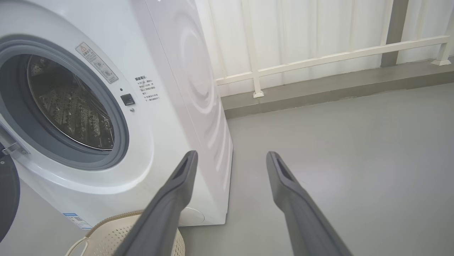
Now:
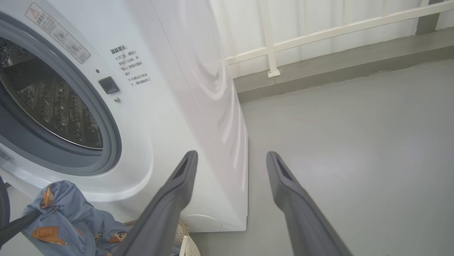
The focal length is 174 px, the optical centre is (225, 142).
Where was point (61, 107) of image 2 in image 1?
[69, 113]
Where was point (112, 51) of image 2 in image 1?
[136, 78]
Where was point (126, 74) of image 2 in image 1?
[143, 93]
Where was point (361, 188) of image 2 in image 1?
[322, 191]
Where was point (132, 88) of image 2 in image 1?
[145, 102]
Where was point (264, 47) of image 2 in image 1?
[250, 72]
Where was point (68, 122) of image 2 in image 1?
[75, 127]
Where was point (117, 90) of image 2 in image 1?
[133, 103]
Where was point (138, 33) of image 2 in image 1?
[155, 69]
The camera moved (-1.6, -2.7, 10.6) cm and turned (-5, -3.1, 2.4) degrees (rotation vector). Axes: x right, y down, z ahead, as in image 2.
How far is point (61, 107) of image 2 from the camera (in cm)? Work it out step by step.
Same point in image 1: (69, 113)
Lens distortion: too large to triangulate
Depth by eye ≈ 58.3 cm
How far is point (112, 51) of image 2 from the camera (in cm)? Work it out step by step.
Same point in image 1: (136, 78)
Lens distortion: small
With the camera's turn undone = (136, 78) rotated by (5, 3.1, -2.4) degrees = (142, 66)
Disparity in x = 142 − 112 = 30 px
Pixels from centre = 142 − 225 = -83 px
Depth = (focal length × move right − pixels from centre × move ahead) ÷ disparity = (174 × (-1.6) − (-83) × 10.6) ÷ 30 = (-278.4 − (-879.8)) ÷ 30 = 601.4 ÷ 30 = 20.0 cm
